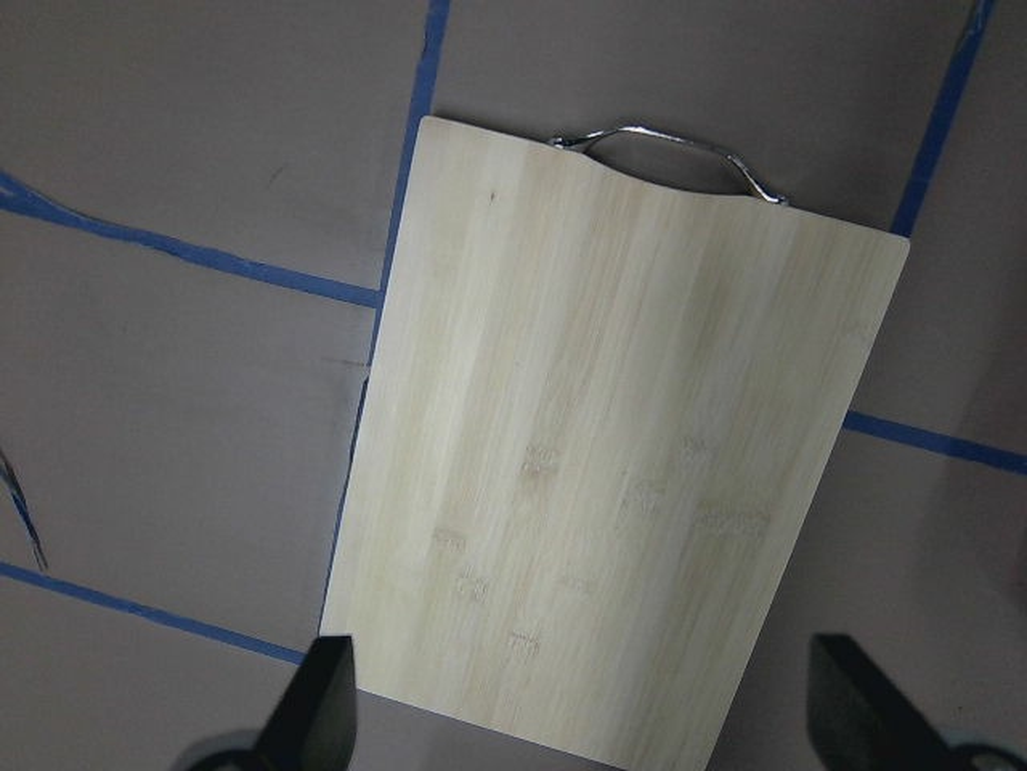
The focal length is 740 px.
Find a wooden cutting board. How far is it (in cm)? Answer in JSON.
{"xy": [618, 360], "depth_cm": 38.1}
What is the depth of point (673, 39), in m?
0.35
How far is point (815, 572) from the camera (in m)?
0.41
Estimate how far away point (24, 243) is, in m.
0.42
